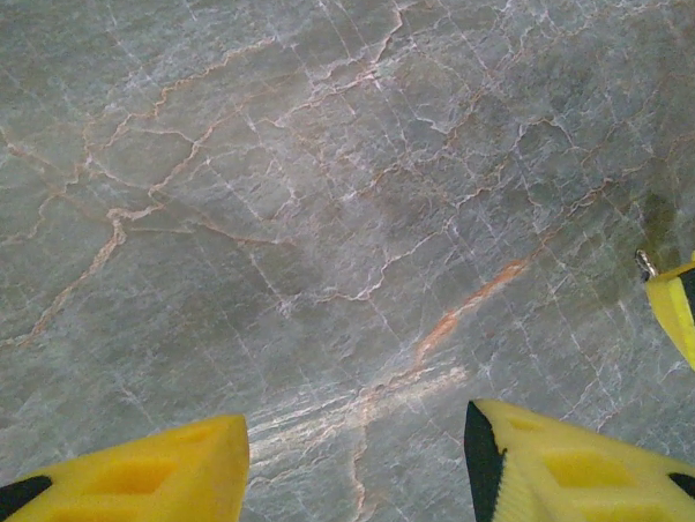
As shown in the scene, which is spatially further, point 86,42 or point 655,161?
point 655,161

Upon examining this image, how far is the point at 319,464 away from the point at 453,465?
0.051 meters

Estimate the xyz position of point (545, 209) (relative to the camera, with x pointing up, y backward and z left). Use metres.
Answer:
(0.019, -0.168, -0.074)

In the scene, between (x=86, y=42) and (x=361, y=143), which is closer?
(x=86, y=42)

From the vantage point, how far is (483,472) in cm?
8.2

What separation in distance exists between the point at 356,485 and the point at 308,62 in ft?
0.454

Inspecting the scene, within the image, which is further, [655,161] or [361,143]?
[655,161]

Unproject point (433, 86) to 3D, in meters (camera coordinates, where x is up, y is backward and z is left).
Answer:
(0.058, -0.149, -0.028)

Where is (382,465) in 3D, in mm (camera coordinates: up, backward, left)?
(-71, -157, -12)

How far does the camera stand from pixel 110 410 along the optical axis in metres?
0.129

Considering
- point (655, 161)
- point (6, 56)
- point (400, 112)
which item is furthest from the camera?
point (655, 161)

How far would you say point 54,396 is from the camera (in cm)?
12.4

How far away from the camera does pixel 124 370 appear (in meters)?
0.129

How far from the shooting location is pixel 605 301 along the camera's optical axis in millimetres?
181

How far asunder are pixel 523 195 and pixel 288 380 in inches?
4.14

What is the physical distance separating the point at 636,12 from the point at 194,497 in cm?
21.5

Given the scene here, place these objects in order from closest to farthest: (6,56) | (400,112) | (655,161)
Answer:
(6,56), (400,112), (655,161)

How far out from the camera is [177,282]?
0.428 ft

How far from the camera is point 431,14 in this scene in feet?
0.480

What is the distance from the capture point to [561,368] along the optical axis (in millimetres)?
178

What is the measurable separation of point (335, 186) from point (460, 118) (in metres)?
0.050

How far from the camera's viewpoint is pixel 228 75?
129 mm

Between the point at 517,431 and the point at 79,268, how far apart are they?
0.115 m
